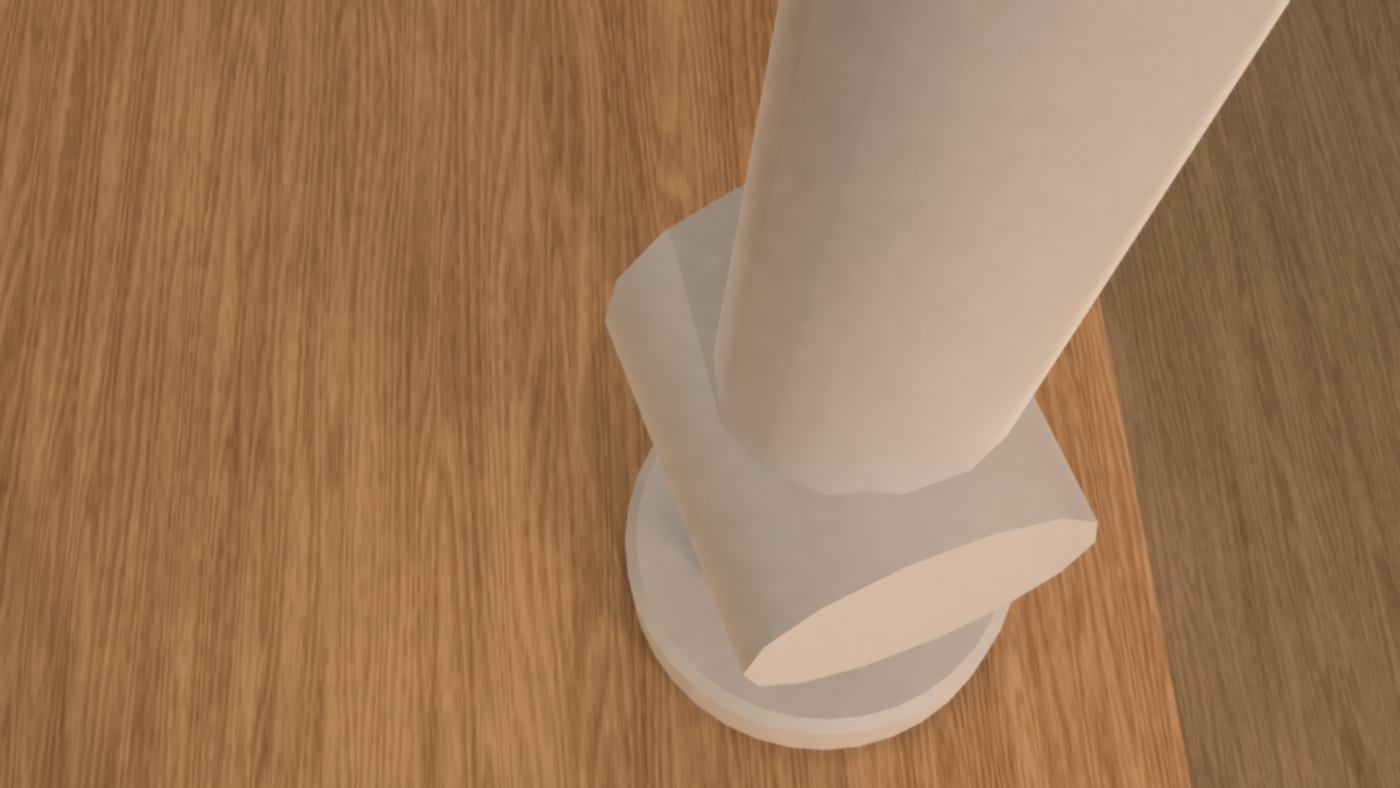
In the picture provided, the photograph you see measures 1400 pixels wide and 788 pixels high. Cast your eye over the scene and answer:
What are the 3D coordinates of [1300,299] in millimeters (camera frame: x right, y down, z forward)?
(647, -102, 1619)

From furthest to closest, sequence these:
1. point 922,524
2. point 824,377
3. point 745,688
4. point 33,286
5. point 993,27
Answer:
1. point 33,286
2. point 745,688
3. point 922,524
4. point 824,377
5. point 993,27

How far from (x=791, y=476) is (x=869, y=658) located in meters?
0.091

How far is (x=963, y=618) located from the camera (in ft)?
1.391

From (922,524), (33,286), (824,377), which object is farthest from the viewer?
(33,286)

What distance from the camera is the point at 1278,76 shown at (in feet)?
5.683

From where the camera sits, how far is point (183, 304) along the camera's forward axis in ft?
1.875

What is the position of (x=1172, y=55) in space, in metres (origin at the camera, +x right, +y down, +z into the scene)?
(0.065, -0.047, 0.207)

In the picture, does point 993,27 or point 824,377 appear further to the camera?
point 824,377

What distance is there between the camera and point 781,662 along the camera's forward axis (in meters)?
0.387

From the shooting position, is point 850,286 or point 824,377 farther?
point 824,377

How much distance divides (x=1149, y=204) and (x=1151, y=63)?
2.32 inches

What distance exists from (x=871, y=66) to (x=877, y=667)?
28.8 cm

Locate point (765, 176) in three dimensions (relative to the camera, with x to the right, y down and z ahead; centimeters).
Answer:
(1.2, -4.1, 28.3)

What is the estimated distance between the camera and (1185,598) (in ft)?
4.891

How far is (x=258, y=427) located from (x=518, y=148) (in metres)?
0.149

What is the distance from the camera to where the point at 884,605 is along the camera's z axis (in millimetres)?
372

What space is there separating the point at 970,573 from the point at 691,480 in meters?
0.074

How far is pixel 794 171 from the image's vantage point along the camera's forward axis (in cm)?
26.6

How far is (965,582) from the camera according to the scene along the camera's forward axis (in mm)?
382

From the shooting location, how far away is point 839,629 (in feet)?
1.238

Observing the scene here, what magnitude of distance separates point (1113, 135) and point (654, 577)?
0.295 meters

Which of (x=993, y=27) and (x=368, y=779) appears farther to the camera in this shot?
(x=368, y=779)
